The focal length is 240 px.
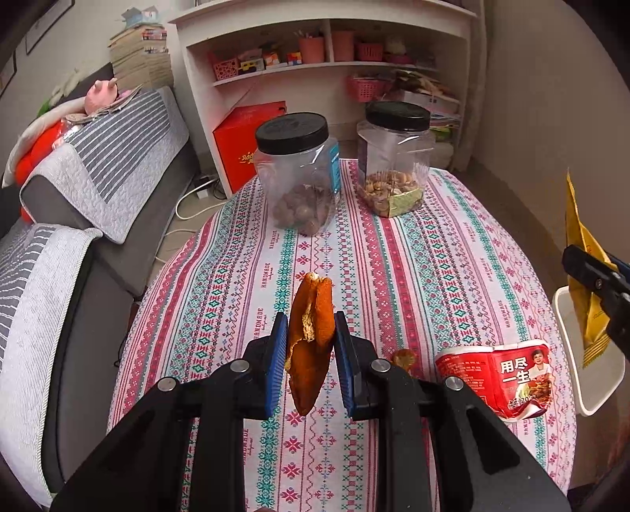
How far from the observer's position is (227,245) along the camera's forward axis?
38.8 centimetres

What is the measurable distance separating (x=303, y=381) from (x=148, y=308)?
312 mm

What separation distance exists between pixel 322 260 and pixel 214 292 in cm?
15.5

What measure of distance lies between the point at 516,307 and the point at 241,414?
0.34 m

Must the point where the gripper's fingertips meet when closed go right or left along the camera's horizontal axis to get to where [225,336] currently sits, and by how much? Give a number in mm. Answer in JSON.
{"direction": "left", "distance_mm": 101}

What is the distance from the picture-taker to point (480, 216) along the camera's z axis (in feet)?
1.12

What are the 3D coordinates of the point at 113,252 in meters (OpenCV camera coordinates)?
(-0.522, -0.021, 0.489)

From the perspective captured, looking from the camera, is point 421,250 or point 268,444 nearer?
point 268,444

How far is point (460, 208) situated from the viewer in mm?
360

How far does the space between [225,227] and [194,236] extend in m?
0.07

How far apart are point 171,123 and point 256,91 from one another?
0.42 meters

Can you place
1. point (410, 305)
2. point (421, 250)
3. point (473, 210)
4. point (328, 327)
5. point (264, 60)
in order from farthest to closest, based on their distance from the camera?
point (264, 60)
point (473, 210)
point (421, 250)
point (410, 305)
point (328, 327)

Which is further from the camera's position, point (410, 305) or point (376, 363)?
point (410, 305)

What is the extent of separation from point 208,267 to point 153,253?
0.51 meters

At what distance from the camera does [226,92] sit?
819 mm

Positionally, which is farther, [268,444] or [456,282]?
[456,282]

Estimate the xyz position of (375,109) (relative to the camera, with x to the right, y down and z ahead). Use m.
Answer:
(0.086, -0.202, 0.270)

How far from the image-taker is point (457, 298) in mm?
265

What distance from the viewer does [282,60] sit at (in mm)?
739

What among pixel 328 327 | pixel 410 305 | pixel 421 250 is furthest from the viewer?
pixel 421 250

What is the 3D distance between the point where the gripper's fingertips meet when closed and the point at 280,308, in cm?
16.1

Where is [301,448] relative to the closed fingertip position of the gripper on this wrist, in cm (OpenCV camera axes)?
(-0.8, 14.4, 5.1)

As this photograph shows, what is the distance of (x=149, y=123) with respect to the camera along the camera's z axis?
1.978 ft

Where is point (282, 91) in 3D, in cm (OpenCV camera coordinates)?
(-13.3, -79.6, 93.7)

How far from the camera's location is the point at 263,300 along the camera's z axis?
11.64 inches

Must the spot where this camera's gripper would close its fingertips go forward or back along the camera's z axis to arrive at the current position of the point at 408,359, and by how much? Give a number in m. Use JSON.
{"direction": "forward", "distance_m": 0.091}

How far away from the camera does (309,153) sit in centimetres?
26.5
